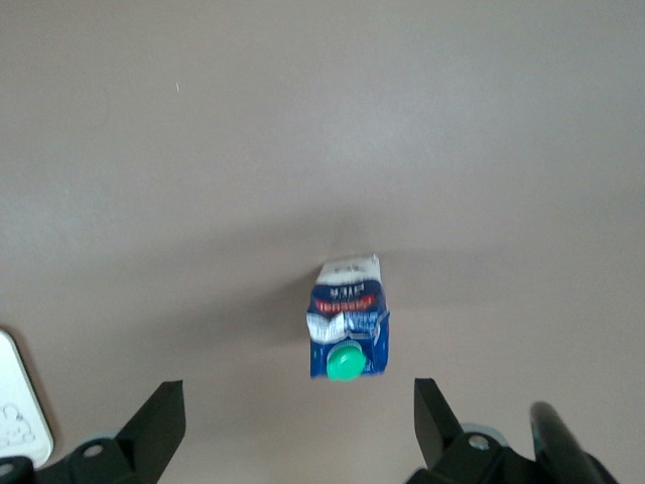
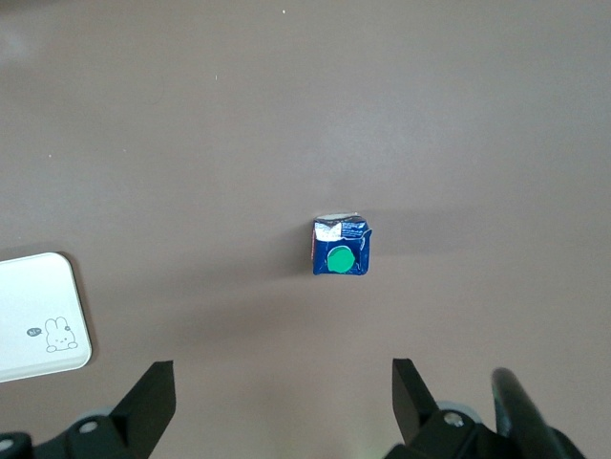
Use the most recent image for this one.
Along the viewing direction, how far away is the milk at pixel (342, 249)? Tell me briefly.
0.447 meters, roughly.
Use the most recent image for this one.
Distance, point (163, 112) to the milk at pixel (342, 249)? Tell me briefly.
About 0.412 meters apart.
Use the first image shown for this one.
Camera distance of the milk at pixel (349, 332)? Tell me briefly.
0.326 meters, roughly.
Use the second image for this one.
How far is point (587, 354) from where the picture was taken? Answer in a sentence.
I'd say 0.654 meters.
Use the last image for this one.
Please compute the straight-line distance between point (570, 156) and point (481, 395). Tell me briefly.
0.447 meters or so.
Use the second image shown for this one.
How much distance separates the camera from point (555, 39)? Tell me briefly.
Roughly 0.599 meters from the viewpoint.
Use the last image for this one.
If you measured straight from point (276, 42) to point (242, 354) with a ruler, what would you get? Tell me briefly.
Around 0.547 meters, point to point.
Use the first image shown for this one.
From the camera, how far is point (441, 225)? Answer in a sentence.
I'd say 0.508 meters.
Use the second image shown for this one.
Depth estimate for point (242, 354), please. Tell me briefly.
Looks like 0.673 meters.
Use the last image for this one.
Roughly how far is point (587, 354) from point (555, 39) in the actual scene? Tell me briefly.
About 0.544 meters, straight-line.
